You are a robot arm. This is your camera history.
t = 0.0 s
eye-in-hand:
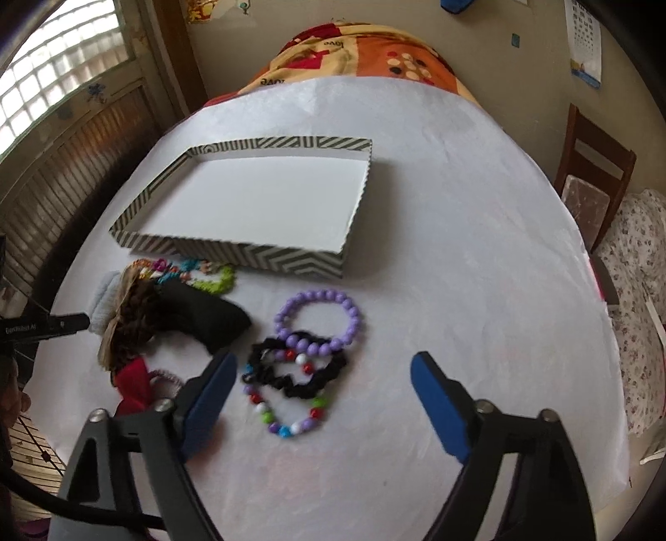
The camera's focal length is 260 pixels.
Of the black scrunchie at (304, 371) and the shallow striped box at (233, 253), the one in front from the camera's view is the black scrunchie.
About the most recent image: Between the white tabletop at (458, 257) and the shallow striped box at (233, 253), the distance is 223 millimetres.
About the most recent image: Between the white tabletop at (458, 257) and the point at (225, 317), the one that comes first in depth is the point at (225, 317).
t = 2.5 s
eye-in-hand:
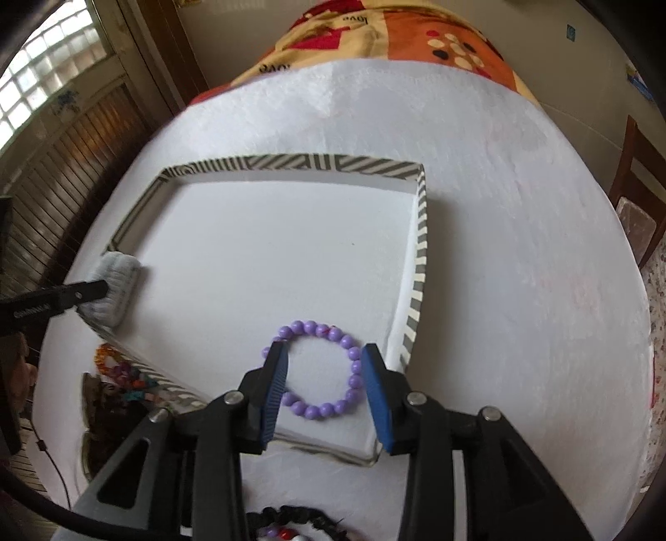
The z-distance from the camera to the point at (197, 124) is 317 millimetres.
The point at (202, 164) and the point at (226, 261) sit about 147 millimetres from each other.
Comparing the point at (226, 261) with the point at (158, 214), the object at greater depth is the point at (158, 214).
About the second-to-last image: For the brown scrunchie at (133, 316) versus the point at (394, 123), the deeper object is the point at (394, 123).
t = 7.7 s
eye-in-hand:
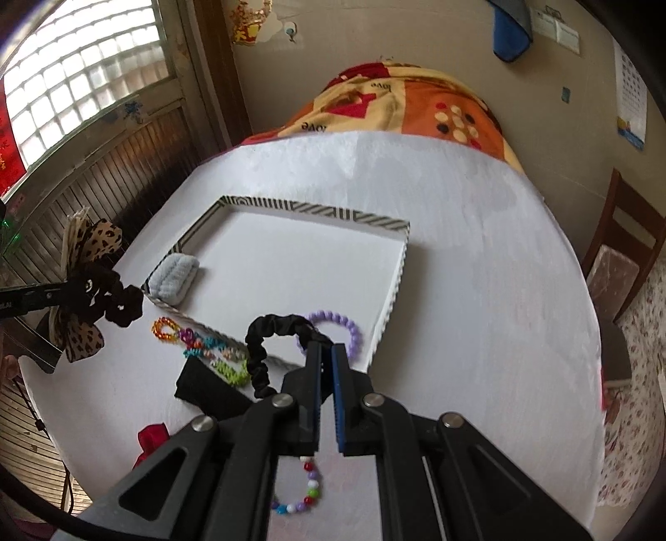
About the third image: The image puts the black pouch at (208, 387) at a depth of 211 millimetres.
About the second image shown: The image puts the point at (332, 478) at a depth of 126 millimetres.
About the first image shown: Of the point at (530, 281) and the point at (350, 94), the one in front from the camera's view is the point at (530, 281).
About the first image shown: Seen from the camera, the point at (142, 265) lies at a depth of 271 millimetres.
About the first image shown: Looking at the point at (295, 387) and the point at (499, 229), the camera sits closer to the point at (295, 387).
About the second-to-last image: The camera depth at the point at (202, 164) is 263 millimetres.
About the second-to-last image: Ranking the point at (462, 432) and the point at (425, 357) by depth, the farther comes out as the point at (425, 357).
